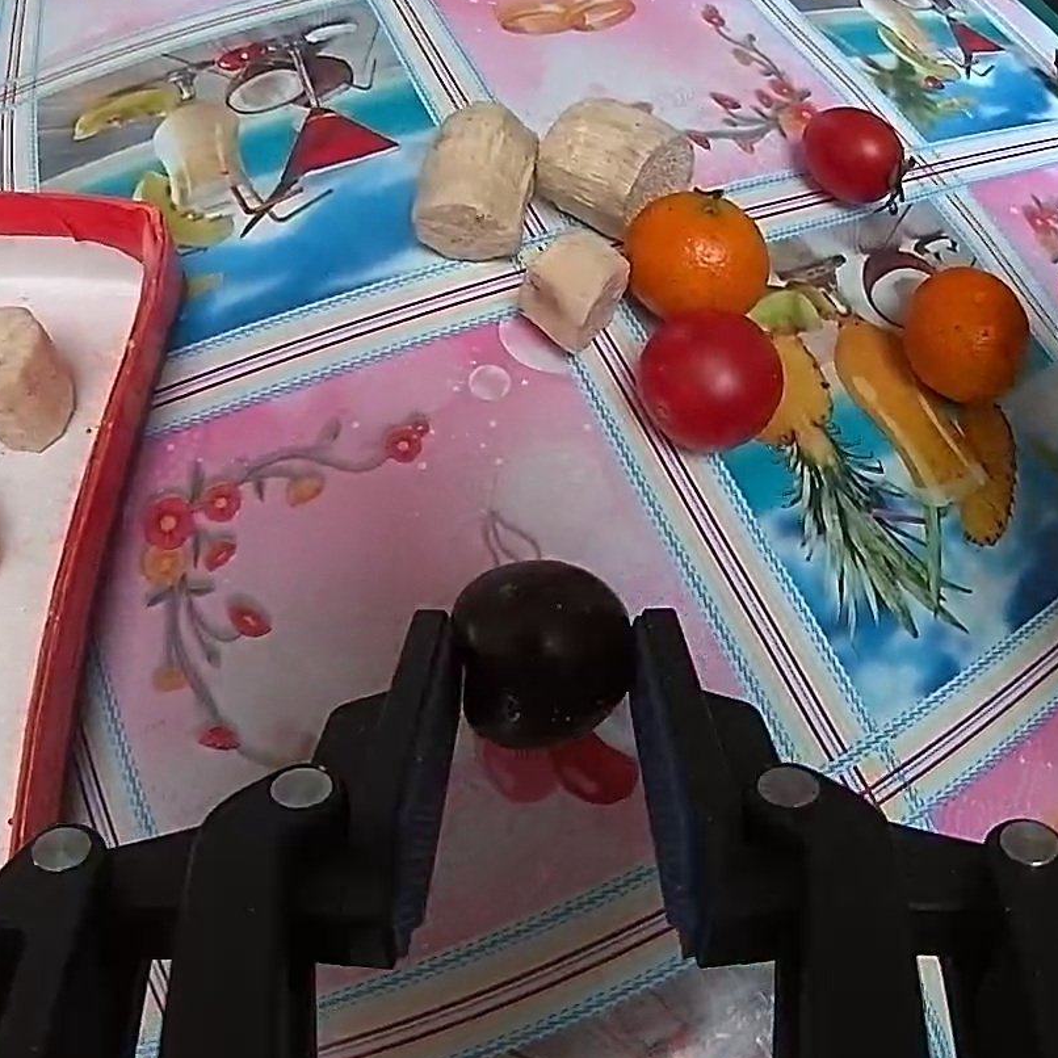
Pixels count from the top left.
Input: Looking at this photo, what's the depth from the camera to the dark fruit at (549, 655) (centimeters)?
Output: 10.5 cm
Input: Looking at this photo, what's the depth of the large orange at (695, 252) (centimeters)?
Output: 18.0 cm
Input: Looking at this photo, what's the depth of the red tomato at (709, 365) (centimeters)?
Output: 16.7 cm
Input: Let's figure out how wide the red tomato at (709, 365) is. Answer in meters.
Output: 0.032 m
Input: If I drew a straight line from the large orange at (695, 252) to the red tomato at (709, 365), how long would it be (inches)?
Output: 1.2 in
